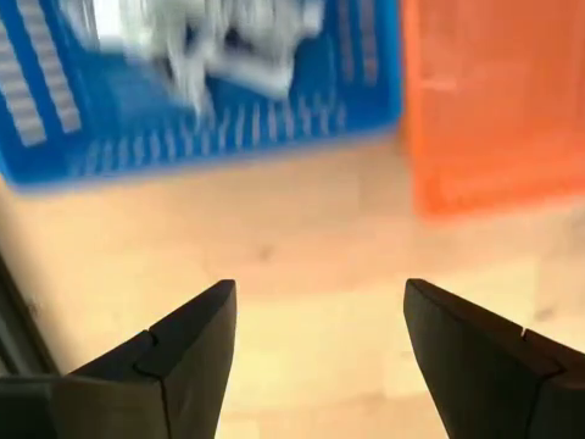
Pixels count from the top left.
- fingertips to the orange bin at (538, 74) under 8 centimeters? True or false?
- false
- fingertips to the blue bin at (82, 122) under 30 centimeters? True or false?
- true
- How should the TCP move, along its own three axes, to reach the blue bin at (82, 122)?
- 10.6 centimeters left, 3.7 centimeters up, 9.5 centimeters forward
